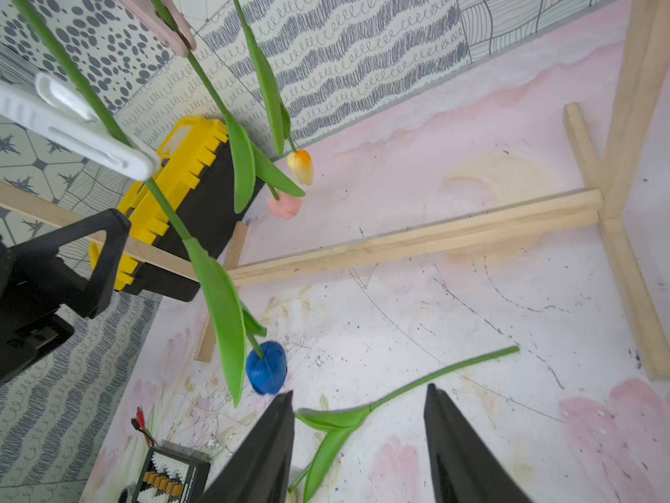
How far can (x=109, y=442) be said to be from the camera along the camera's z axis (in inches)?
23.74

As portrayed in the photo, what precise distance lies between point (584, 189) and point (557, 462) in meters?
0.242

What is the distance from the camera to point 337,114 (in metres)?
0.609

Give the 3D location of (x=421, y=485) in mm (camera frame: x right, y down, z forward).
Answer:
(82, 203, 260)

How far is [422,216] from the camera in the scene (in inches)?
15.04

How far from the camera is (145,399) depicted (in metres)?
0.594

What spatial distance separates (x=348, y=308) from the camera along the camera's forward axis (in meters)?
0.393

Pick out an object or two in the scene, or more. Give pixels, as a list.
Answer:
- pink tulip (284, 206)

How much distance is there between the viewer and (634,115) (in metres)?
0.157

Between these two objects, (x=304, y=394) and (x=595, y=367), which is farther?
(x=304, y=394)

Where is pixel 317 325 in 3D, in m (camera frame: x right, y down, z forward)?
(-0.023, 0.099, 0.413)

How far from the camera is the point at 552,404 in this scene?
22.6 cm

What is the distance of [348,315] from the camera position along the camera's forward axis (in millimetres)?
388

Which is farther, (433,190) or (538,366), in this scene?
(433,190)

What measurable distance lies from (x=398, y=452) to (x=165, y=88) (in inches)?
29.83

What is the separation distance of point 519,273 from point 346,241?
245mm

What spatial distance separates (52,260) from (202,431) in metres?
0.354

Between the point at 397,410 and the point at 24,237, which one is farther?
the point at 24,237
